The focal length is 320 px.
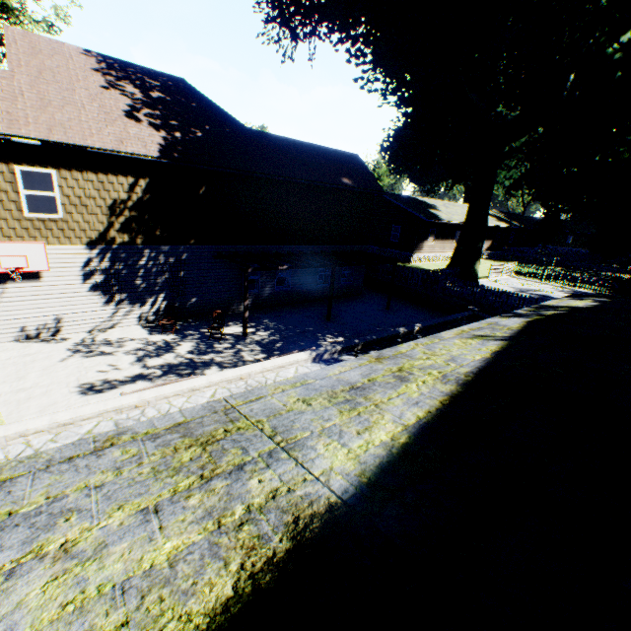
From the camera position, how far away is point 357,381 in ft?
10.2

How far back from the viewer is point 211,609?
110cm

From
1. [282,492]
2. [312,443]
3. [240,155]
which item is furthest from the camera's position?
[240,155]

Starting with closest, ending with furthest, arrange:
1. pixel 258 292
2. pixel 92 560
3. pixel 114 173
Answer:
1. pixel 92 560
2. pixel 114 173
3. pixel 258 292

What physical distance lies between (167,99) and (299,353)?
1402 cm

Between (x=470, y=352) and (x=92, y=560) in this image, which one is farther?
(x=470, y=352)

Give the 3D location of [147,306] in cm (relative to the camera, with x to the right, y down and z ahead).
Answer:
(-751, -42, 1409)

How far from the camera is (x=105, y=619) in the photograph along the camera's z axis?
1083 millimetres

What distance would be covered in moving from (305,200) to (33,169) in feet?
36.9

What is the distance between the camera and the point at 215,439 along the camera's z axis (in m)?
2.17

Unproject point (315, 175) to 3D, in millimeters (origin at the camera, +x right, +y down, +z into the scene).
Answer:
(-27, -7730, 17359)

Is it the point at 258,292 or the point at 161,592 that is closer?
the point at 161,592

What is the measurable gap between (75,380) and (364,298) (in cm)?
1649

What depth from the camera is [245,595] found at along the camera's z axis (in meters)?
1.14

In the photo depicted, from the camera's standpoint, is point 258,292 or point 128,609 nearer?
point 128,609

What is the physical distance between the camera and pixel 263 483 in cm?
172

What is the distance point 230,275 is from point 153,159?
19.3 ft

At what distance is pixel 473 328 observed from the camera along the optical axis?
5.12 metres

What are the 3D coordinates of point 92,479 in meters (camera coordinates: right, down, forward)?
(-1.27, 0.94, 1.80)

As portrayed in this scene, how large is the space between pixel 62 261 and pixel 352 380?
1338 centimetres

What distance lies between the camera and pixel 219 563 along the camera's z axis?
1.27 meters

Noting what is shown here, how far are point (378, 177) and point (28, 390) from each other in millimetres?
54106

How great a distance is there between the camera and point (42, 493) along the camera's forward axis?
1702mm
